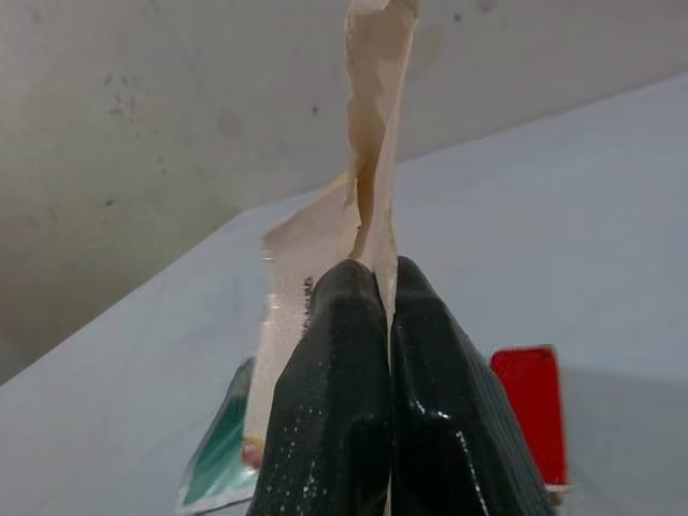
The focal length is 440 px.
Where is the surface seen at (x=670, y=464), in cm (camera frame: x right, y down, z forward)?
(10.7, 7.0, 14.4)

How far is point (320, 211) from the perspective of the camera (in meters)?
0.160

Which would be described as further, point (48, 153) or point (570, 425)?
point (48, 153)

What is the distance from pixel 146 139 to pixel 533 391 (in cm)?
91.8

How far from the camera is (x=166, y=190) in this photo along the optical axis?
933 millimetres

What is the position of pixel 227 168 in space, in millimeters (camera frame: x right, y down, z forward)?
(-235, -170, 867)

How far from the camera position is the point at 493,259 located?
30.8 cm

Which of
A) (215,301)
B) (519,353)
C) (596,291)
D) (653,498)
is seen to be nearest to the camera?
(653,498)

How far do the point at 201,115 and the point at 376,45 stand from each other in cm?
83.1

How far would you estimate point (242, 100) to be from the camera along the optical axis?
2.684 feet

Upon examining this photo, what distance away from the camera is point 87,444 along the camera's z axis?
29.2 centimetres

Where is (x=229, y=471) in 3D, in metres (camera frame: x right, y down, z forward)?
(-0.057, 0.108, 0.215)

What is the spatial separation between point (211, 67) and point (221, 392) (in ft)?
2.327

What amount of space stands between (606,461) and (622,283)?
116 millimetres

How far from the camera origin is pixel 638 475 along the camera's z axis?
5.70 inches

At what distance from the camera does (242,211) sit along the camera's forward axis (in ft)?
2.935

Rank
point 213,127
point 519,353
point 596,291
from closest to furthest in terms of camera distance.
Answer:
point 519,353, point 596,291, point 213,127

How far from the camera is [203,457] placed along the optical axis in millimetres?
232

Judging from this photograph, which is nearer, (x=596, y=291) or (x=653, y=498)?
(x=653, y=498)

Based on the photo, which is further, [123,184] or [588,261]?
[123,184]

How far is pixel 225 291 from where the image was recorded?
0.467 metres

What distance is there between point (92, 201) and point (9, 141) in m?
0.256

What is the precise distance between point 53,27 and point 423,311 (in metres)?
1.084
